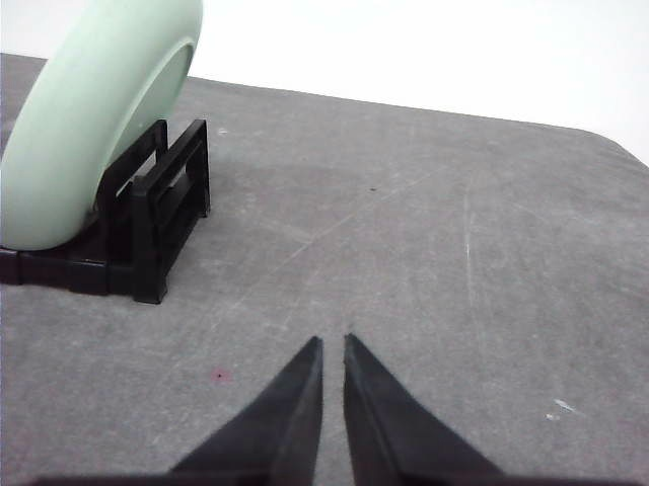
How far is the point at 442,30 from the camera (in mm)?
642

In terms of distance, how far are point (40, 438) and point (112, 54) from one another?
174 mm

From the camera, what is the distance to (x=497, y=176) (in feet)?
1.706

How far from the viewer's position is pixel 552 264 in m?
0.381

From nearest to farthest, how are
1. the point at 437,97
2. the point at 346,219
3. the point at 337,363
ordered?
the point at 337,363 → the point at 346,219 → the point at 437,97

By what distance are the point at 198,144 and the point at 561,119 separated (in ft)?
1.927

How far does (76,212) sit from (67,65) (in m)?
0.079

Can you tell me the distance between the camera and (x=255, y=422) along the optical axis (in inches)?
3.17

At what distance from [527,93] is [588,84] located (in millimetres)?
86

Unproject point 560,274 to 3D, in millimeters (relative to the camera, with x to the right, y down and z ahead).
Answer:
(182, 27, 369)

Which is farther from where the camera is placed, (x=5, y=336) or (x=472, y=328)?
(x=472, y=328)

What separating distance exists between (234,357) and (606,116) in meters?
0.690

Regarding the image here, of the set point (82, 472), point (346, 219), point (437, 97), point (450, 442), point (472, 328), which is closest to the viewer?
point (450, 442)

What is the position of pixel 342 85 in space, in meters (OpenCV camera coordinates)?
(0.013, -0.234, 0.686)

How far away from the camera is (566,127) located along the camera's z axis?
709 mm

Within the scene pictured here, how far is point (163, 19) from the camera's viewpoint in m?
0.223

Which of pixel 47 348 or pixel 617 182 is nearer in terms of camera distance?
pixel 47 348

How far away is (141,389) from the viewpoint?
235 mm

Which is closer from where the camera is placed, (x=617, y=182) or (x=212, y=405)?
(x=212, y=405)

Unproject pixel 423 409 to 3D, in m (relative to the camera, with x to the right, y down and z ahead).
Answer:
(0.017, 0.031, 0.086)

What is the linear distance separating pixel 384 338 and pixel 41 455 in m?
0.184

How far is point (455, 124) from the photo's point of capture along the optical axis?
0.664m

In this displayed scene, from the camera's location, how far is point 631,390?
10.87 inches
